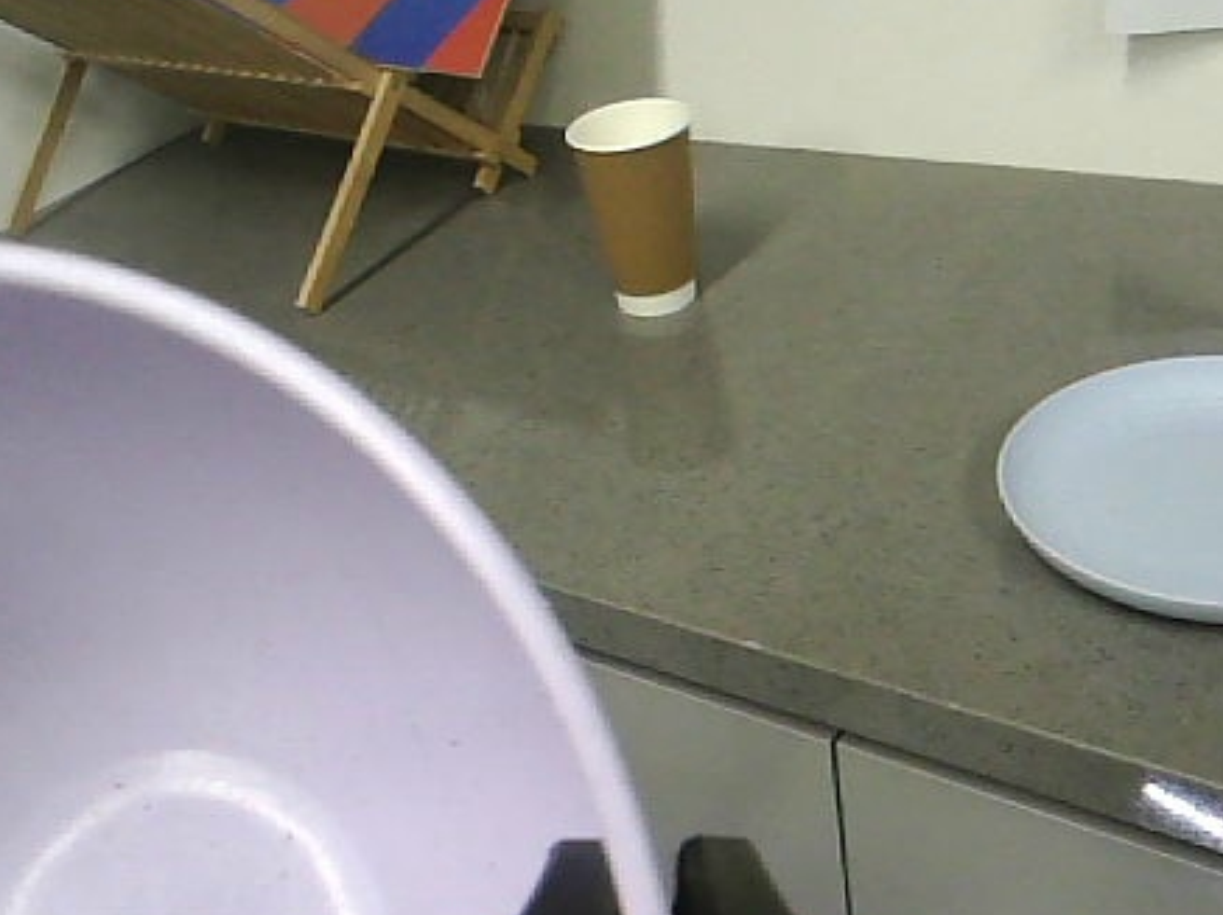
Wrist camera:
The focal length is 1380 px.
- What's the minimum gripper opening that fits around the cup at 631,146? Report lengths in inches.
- About 2.8 inches, judging by the image.
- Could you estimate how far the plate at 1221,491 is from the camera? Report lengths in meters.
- It's roughly 0.751 meters from the lens.
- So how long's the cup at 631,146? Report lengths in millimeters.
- I'd put the cup at 631,146 at 152 millimeters.
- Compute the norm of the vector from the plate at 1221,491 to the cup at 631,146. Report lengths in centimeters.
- I'd say 44.9 centimeters.
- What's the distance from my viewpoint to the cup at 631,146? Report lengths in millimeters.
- It's about 939 millimeters away.
